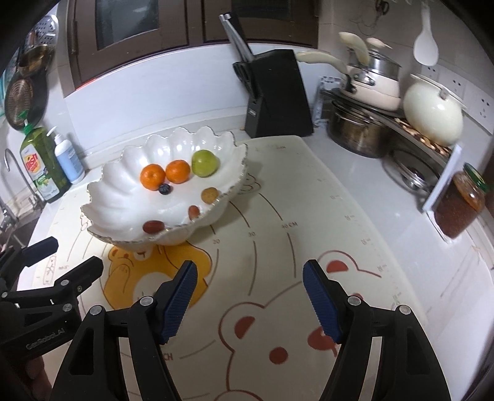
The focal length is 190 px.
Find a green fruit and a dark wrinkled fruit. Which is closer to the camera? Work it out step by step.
Green fruit: at (204, 162), depth ~ 30.7 cm
Dark wrinkled fruit: at (153, 226), depth ~ 24.1 cm
Comparison: 24.1 < 30.7
Closer: dark wrinkled fruit
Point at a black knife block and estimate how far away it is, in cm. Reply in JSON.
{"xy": [278, 106], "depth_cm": 38.0}
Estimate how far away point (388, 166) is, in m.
0.385
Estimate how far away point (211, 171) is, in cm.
32.0
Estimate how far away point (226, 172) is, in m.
0.313
